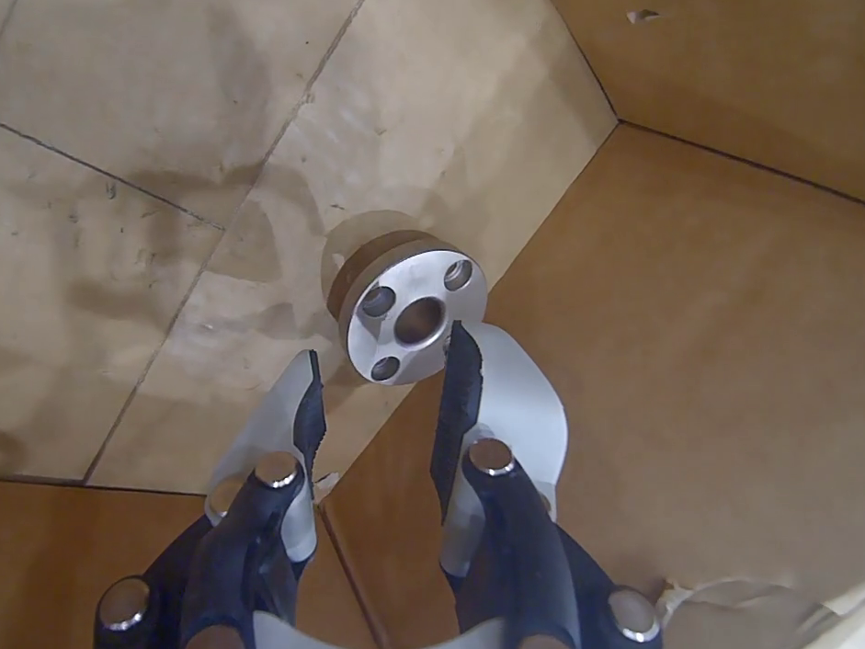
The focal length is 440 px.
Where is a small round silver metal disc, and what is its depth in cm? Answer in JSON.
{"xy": [410, 320], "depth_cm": 15.9}
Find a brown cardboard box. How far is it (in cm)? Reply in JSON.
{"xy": [740, 309], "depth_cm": 12.6}
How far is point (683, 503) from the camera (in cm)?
12.5
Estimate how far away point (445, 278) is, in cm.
15.3
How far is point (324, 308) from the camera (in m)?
0.163
